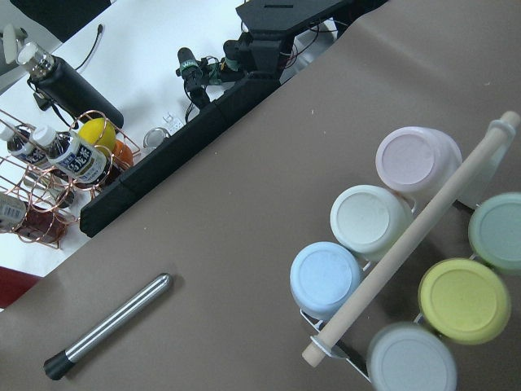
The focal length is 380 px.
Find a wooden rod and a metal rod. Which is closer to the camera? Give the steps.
Wooden rod: at (412, 239), depth ~ 28.6 cm
Metal rod: at (107, 329), depth ~ 51.6 cm
Compare the depths: 28.6 < 51.6
Closer: wooden rod
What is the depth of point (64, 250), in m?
0.742
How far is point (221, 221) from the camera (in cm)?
54.5
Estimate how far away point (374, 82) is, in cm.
55.7
